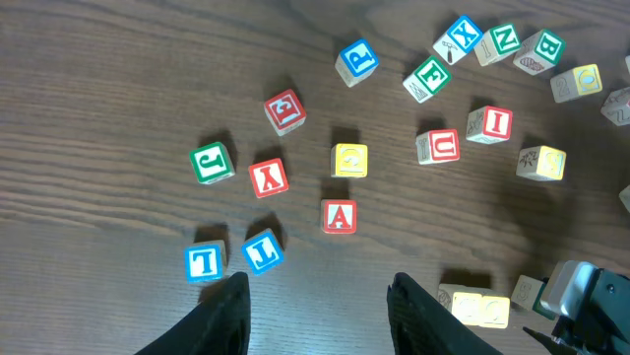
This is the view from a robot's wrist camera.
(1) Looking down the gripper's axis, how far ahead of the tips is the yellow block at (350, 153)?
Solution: approximately 20.9cm
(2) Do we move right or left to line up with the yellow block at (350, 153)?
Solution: right
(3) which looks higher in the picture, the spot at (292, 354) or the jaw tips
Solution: the jaw tips
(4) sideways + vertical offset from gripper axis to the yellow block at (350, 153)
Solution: right 3.2cm / down 3.9cm
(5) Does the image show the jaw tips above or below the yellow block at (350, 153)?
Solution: below
